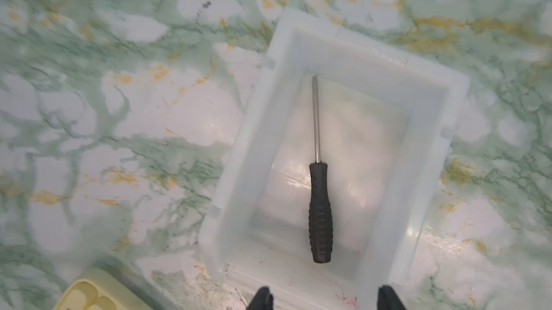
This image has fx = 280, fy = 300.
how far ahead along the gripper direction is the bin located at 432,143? 8.5 centimeters
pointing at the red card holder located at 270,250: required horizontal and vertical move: I can't spot any red card holder.
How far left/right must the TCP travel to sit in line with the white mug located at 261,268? There isn't a white mug in this view.
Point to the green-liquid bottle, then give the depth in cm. I'd need a view that shows the green-liquid bottle, and this one doesn't.
